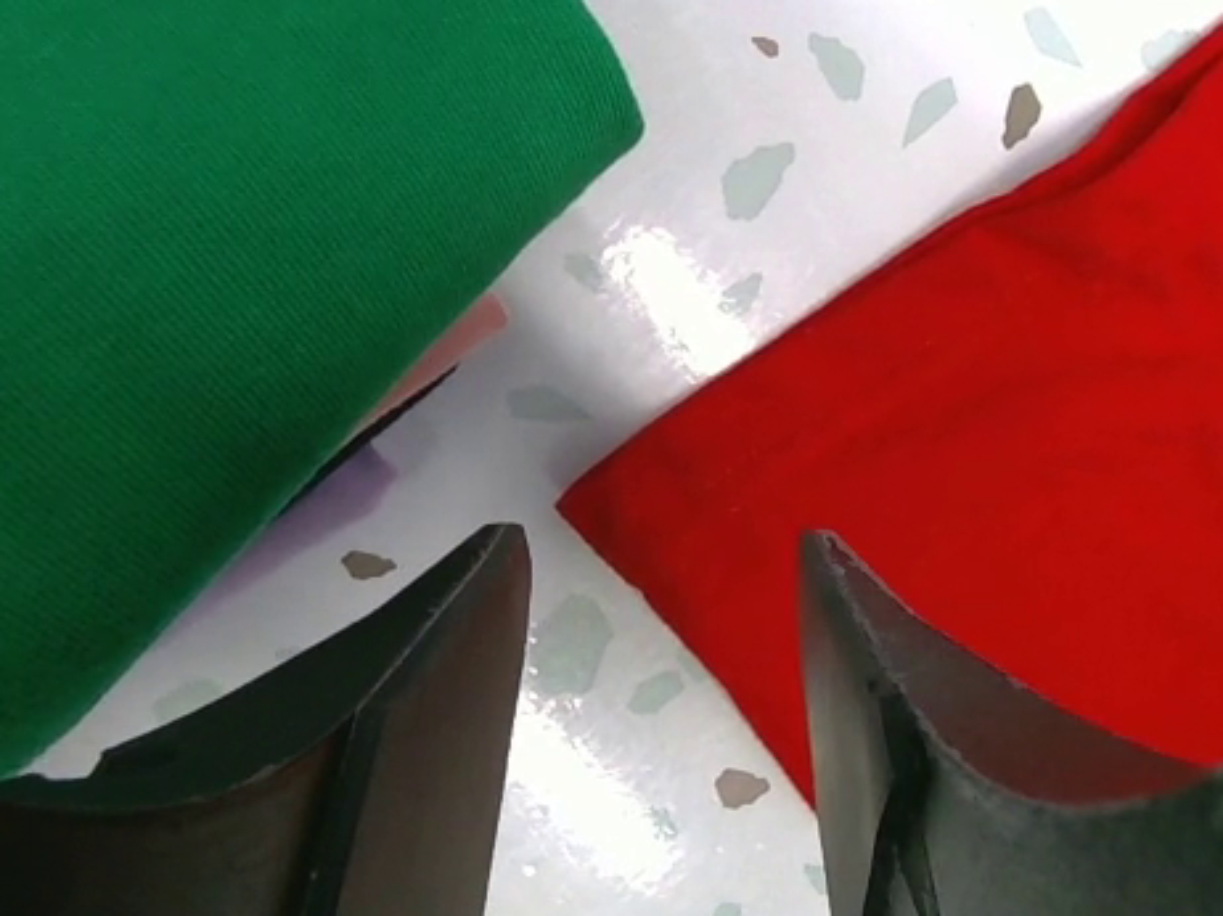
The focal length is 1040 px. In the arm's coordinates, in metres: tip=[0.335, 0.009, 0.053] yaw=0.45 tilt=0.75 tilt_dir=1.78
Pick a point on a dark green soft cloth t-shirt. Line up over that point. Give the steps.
Dark green soft cloth t-shirt: pixel (231, 72)
Where the gripper would land: (617, 489)
Gap right in the image ≈ -0.045 m
Gap up in the image ≈ 0.058 m
Image right, in the arm's axes = (cos(yaw), sin(yaw)) = (cos(0.45), sin(0.45)) = (0.900, 0.435)
Image up, in the arm's axes = (-sin(yaw), cos(yaw)) = (-0.435, 0.900)
Move = gap right · image right + gap up · image up = -0.045 · (0.900, 0.435) + 0.058 · (-0.435, 0.900) = (-0.066, 0.033) m
New position = tip + move = (0.335, 0.009) + (-0.066, 0.033) = (0.269, 0.042) m
Distance to move = √((-0.066)² + 0.033²) = 0.074 m
Lined up before moving (within 0.02 m)? 0.074 ≥ 0.02, so no
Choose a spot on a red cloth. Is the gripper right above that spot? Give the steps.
Red cloth: pixel (1184, 427)
Where the gripper would land: (617, 489)
Gap right in the image ≈ 0.118 m
Gap up in the image ≈ 0.008 m
Image right, in the arm's axes = (cos(yaw), sin(yaw)) = (cos(0.45), sin(0.45)) = (0.900, 0.435)
Image up, in the arm's axes = (-sin(yaw), cos(yaw)) = (-0.435, 0.900)
Move = gap right · image right + gap up · image up = 0.118 · (0.900, 0.435) + 0.008 · (-0.435, 0.900) = (0.103, 0.059) m
New position = tip + move = (0.335, 0.009) + (0.103, 0.059) = (0.438, 0.068) m
Distance to move = √(0.103² + 0.059²) = 0.119 m
Lined up (within 0.02 m)? 0.119 ≥ 0.02, so no
